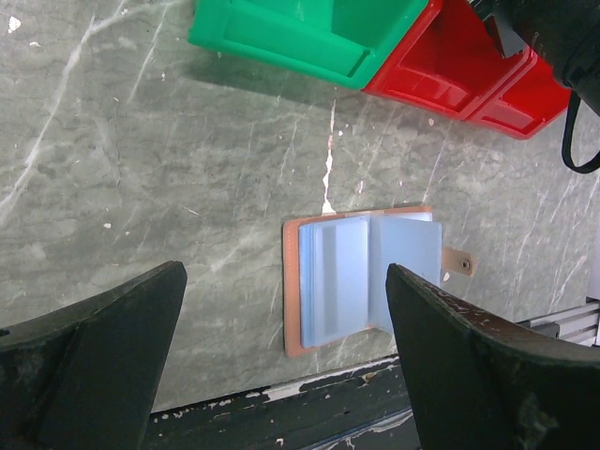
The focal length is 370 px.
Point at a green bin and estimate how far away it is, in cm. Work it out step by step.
Position in the image: (336, 41)
Opposite edges: (194, 44), (397, 44)
Size in pixels = 397 - 194 = 203 px
True size ≈ 12.2 cm
Depth = focal length × true size / size in pixels = 370 × 12.2 / 203 = 22.2 cm
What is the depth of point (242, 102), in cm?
23.5
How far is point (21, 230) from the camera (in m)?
0.179
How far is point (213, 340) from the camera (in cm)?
24.5
